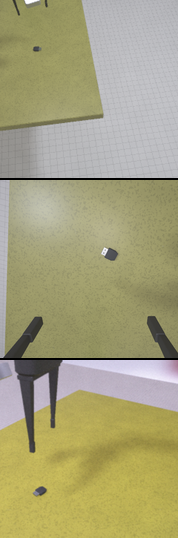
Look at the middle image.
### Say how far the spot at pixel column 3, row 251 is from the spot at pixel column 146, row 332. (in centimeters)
127.3 cm

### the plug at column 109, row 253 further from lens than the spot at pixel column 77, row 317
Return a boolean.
false

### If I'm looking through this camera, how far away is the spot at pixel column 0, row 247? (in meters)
1.182 m

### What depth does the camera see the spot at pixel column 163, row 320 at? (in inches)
11.2 in

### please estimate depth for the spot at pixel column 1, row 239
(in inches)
45.7 in

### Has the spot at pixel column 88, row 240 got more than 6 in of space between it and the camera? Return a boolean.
true

